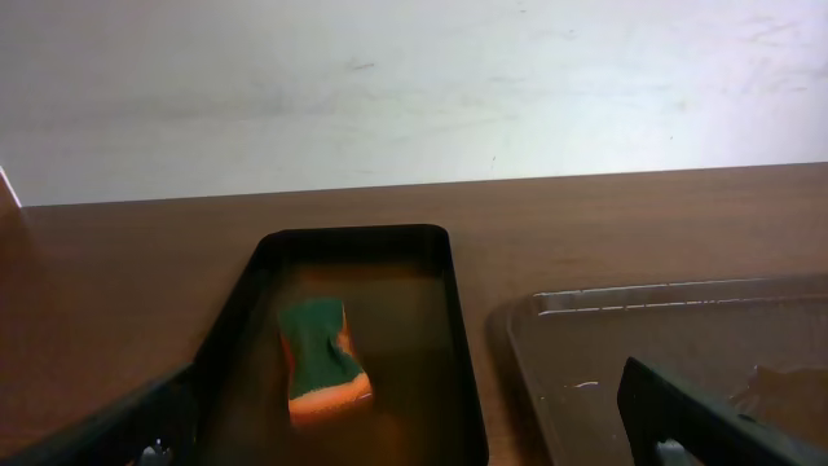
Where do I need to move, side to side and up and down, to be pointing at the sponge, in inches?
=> 2.2 inches left / 5.5 inches down
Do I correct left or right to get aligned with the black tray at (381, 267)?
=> left
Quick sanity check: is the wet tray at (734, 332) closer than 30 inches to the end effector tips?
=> yes
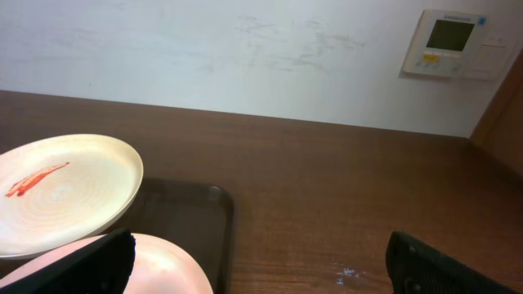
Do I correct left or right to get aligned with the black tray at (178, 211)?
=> left
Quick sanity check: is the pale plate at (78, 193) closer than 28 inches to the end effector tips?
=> yes
